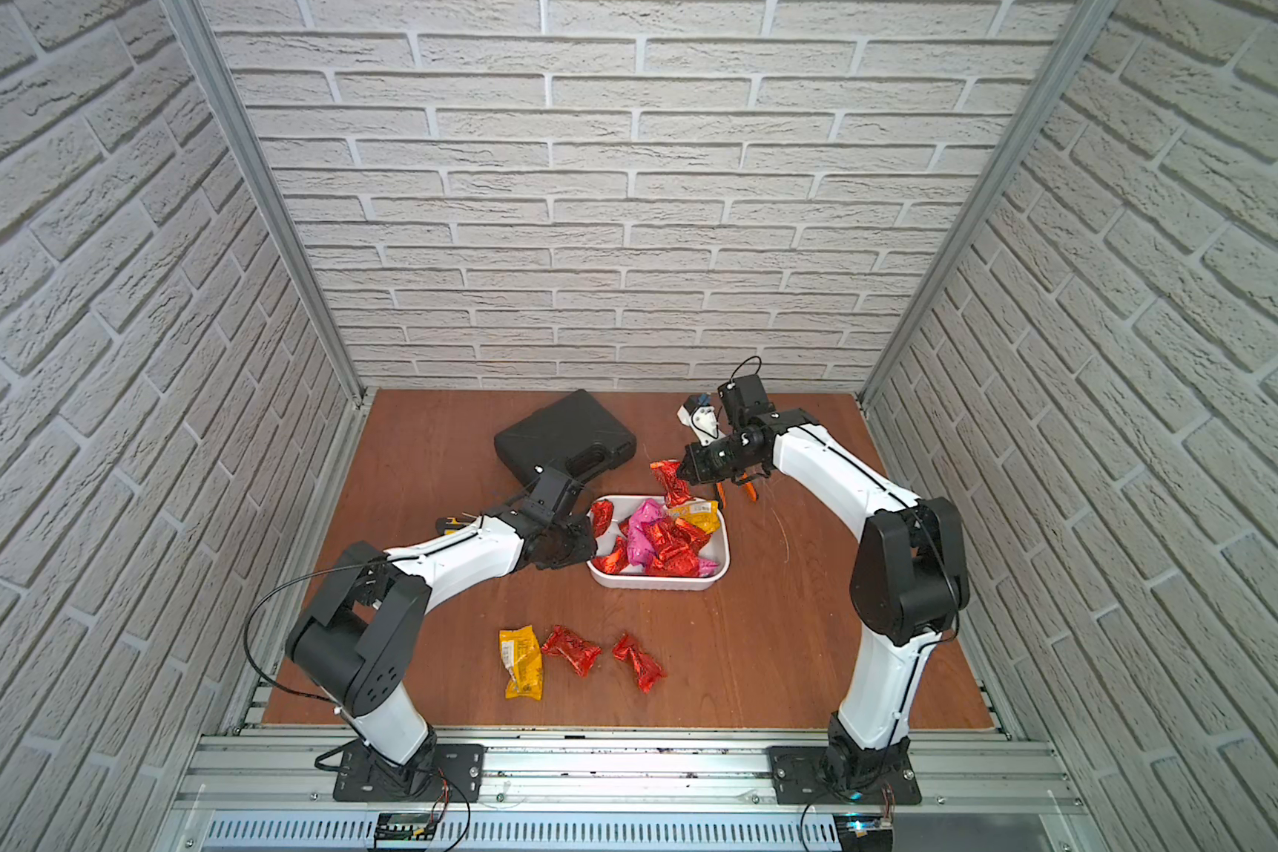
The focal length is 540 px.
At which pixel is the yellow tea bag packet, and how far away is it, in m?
(521, 651), 0.812 m
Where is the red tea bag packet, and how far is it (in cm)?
(581, 655), 83.1 cm
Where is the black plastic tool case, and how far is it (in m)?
(561, 432), 1.104 m
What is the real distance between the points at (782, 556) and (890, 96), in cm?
75.1
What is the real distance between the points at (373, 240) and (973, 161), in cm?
103.0
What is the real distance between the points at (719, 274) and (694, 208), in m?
0.15
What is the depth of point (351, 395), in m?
1.24
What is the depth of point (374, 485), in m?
1.08
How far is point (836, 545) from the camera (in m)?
1.00
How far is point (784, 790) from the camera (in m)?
0.75
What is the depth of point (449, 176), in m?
0.89
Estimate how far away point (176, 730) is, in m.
0.73
